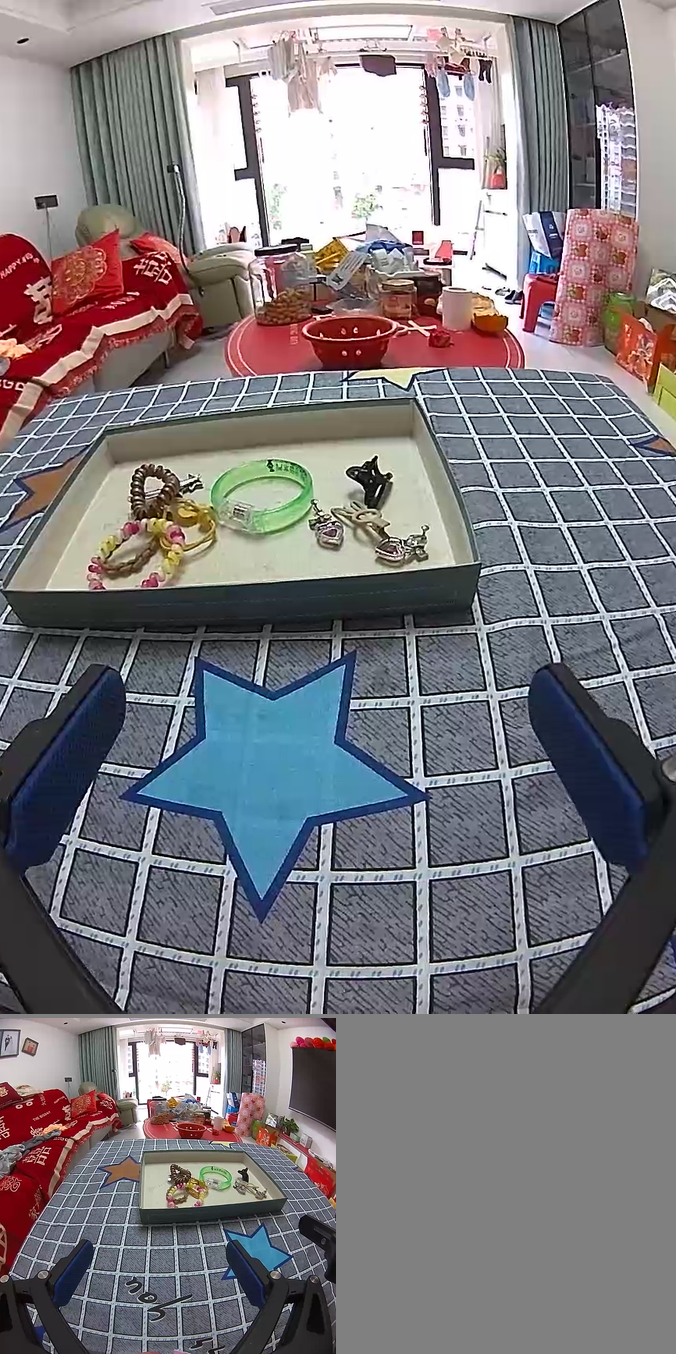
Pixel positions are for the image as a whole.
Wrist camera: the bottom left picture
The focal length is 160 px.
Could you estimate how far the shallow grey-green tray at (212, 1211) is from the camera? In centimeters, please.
24.4 cm

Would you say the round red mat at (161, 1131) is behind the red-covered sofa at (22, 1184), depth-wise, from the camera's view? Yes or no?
yes

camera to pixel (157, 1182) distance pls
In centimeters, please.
34.1 cm

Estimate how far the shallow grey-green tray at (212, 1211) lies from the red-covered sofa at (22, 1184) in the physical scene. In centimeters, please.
87.5 cm

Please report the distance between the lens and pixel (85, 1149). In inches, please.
50.4 in

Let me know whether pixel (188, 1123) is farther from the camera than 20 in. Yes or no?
yes

